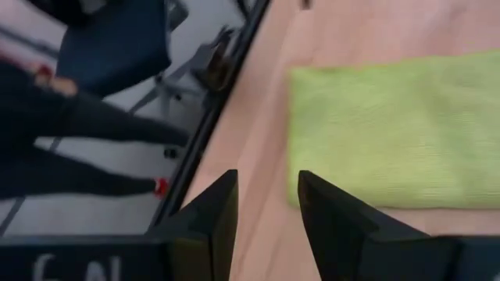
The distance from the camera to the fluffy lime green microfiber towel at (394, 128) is 25 cm.
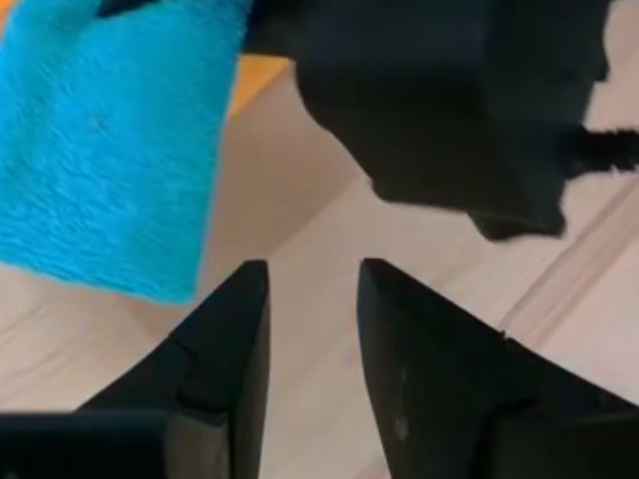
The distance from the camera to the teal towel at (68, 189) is 16 cm.
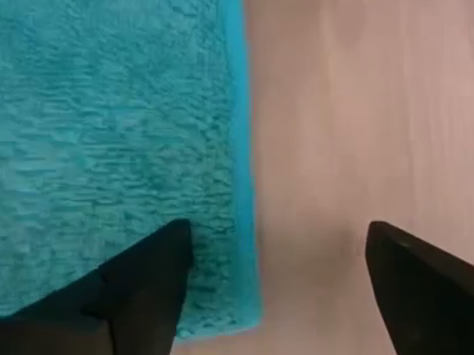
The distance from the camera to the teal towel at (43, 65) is 11 cm.
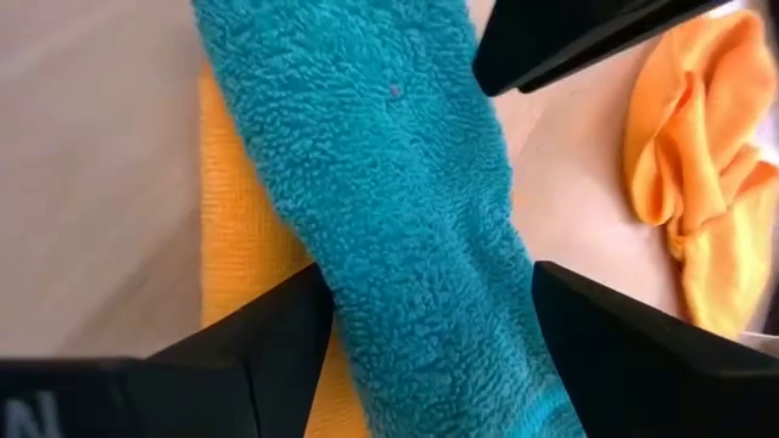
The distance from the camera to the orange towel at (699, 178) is 27 cm.
